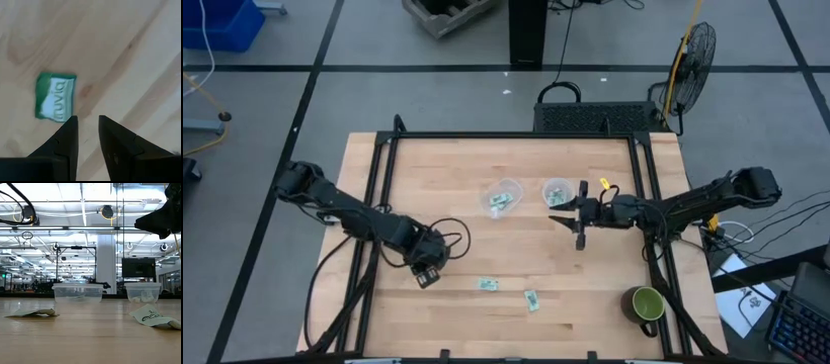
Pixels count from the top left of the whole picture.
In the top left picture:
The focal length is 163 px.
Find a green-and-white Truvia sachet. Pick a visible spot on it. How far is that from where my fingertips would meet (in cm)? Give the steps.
Where the fingertips would meet: pixel (87, 120), depth ≈ 11.0 cm
Green-and-white Truvia sachet: pixel (55, 97), depth ≈ 15.5 cm
Forward = object depth - fingertip depth = 15.5 - 11.0 = 4.5 cm
Right of the fingertips ≈ -2.6 cm
Down from the fingertips ≈ -1.4 cm
Distance = √(forward² + right² + down²) = √(4.5² + (-2.6)² + (-1.4)²) = 5.4 cm
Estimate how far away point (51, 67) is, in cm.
14.7
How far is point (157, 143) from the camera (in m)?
0.205
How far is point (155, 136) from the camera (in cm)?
19.9
